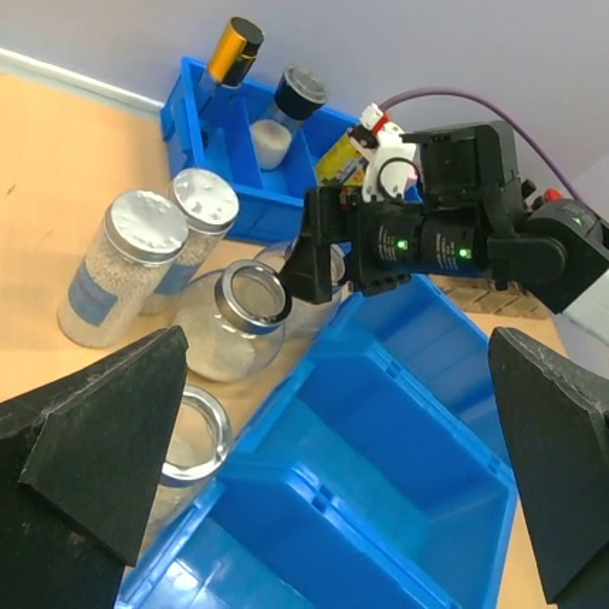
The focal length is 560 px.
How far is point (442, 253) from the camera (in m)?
0.438
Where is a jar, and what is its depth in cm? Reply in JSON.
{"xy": [138, 240], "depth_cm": 38.3}
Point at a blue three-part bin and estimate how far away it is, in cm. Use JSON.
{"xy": [362, 491], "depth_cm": 55.6}
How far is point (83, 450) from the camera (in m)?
0.096
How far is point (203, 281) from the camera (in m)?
0.499
